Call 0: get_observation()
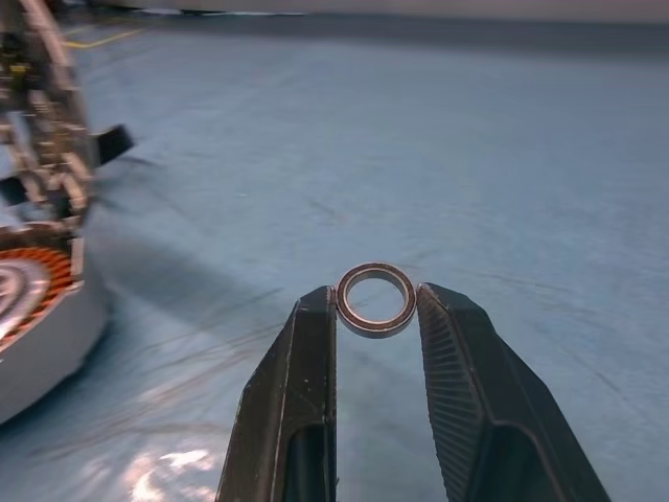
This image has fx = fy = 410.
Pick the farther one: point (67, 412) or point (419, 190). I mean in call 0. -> Point (419, 190)
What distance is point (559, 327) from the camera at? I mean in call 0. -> 15.3 centimetres
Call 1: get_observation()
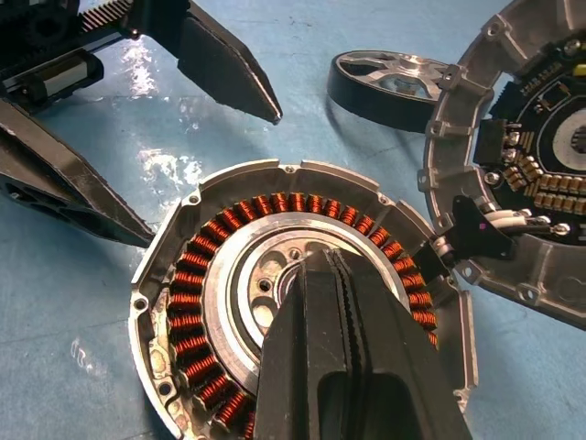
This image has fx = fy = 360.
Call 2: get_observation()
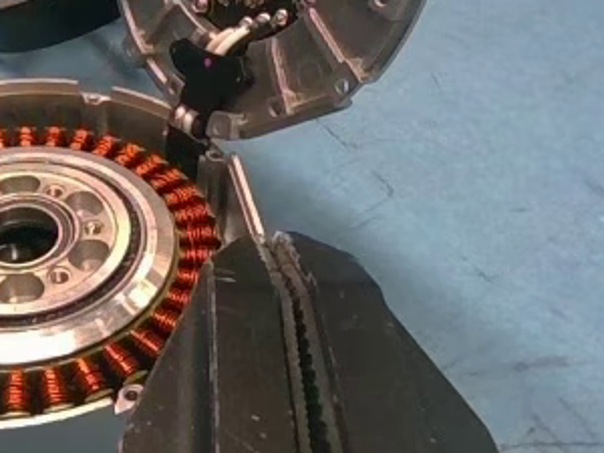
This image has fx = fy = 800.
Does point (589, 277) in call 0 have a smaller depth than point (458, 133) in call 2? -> Yes
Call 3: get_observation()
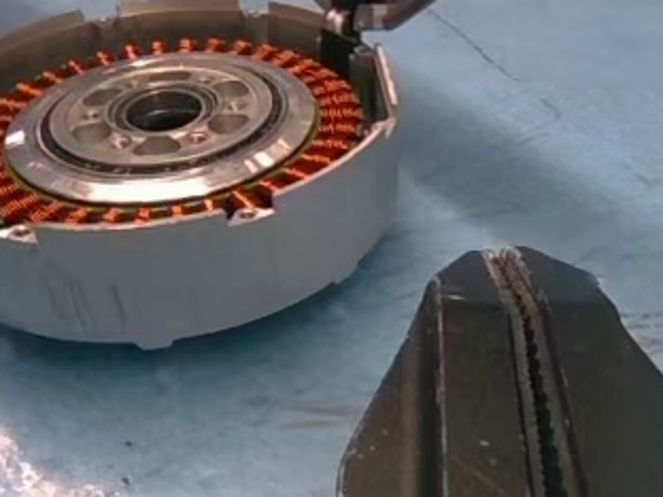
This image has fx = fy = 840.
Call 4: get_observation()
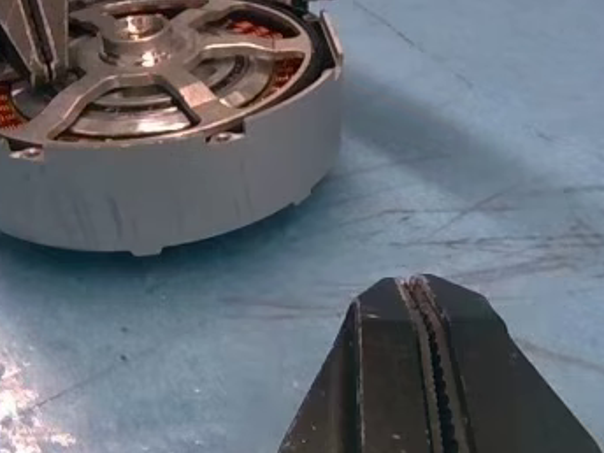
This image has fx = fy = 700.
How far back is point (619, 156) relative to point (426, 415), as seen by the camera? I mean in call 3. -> 13.1 centimetres
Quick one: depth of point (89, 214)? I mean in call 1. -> 10.0 centimetres
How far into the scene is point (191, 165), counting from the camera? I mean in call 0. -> 28.7 centimetres
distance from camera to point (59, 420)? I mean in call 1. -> 9.6 centimetres
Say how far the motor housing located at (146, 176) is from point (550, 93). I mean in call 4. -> 13.9 centimetres
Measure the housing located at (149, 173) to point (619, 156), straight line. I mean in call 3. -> 11.4 centimetres
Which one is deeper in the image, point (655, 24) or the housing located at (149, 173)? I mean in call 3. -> Point (655, 24)
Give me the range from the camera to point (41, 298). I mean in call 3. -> 14.2 centimetres
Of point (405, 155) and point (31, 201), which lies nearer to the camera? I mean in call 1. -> Point (31, 201)
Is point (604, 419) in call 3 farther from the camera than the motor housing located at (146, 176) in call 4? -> No
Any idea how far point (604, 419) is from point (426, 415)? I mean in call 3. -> 1.5 centimetres
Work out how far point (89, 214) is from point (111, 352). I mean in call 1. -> 4.2 centimetres
